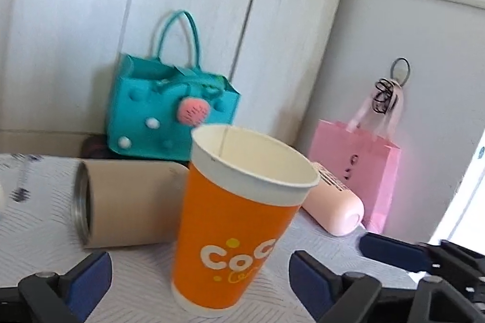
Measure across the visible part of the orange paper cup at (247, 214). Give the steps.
Physical size: about 13.2 cm
Edge pixels: (235, 304), (258, 133)
Apparent size = sqrt((258 - 235)^2 + (304 - 133)^2) = 173 px
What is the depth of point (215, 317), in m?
0.262
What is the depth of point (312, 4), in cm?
101.7
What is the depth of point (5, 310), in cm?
8.5
